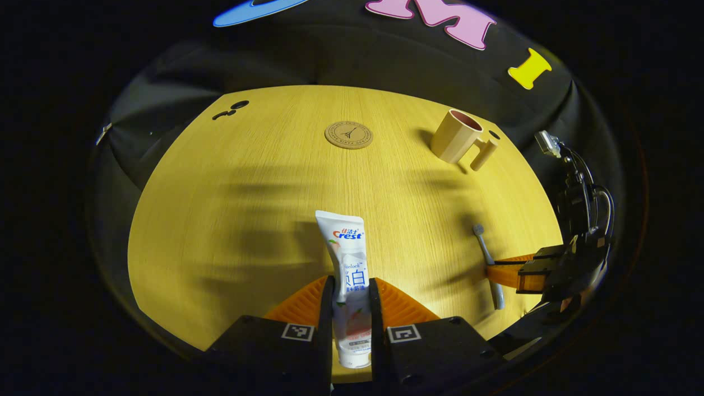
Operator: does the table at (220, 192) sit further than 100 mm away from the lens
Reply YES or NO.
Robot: YES
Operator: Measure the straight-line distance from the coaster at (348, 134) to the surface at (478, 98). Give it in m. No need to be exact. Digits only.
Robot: 0.56
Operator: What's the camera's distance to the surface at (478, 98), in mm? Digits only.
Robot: 437
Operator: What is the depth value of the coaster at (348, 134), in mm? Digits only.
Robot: 322
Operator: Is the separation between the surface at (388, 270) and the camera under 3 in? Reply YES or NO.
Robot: NO
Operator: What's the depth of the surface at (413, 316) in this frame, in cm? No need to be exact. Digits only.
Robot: 8
